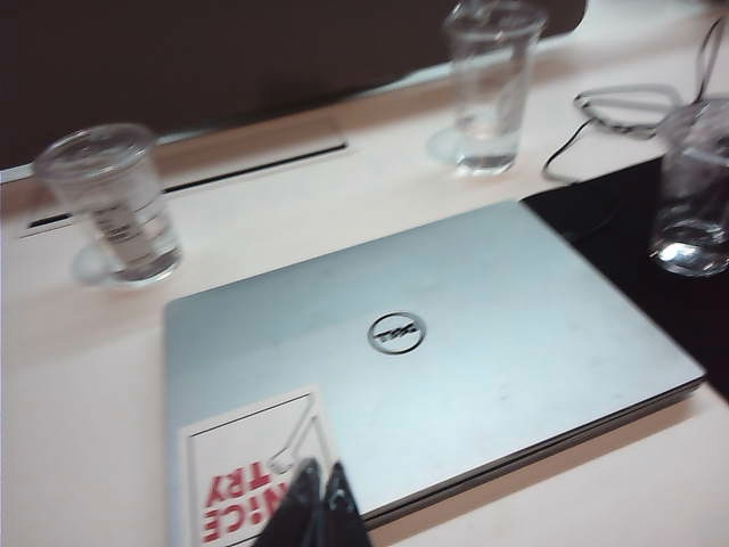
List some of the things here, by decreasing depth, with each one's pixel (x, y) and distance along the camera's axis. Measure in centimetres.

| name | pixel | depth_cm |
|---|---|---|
| black cable | [611, 96] | 66.6 |
| black monitor | [168, 66] | 64.4 |
| black mouse pad | [608, 218] | 47.1 |
| clear plastic cup | [492, 43] | 46.2 |
| clear plastic cup | [106, 177] | 40.1 |
| clear plastic cup | [690, 234] | 39.2 |
| silver laptop | [445, 357] | 34.9 |

